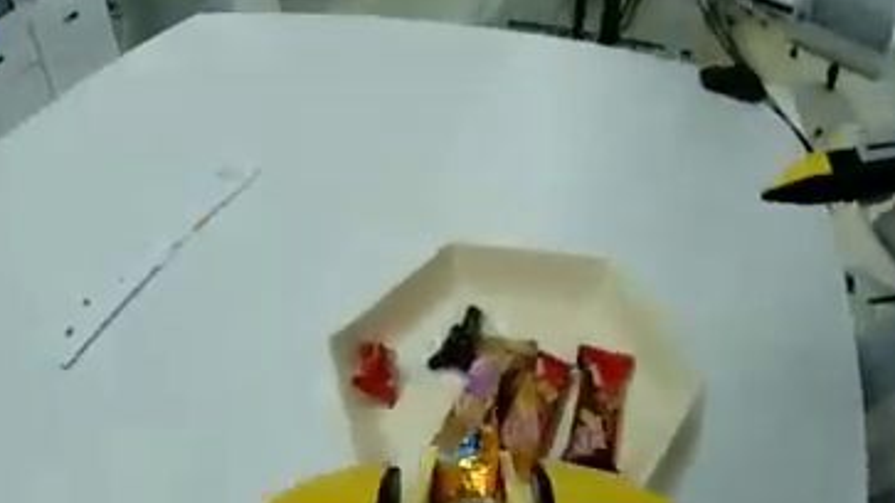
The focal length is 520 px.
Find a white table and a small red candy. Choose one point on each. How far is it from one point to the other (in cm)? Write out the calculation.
White table: at (75, 400), depth ≈ 30.1 cm
Small red candy: at (371, 373), depth ≈ 30.3 cm
Offset in the image plane ≈ 24.0 cm
Depth offset = 30.3 − 30.1 = 0.2 cm
Total distance = √(offset in the image plane² + depth offset²) = √(24.0² + 0.2²) = 24.0 cm
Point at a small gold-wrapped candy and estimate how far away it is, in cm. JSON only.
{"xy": [472, 467], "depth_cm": 12.0}
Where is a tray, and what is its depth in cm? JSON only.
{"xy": [664, 376], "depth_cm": 30.0}
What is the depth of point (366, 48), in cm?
74.9
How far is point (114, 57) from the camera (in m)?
1.905
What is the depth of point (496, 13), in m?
2.605
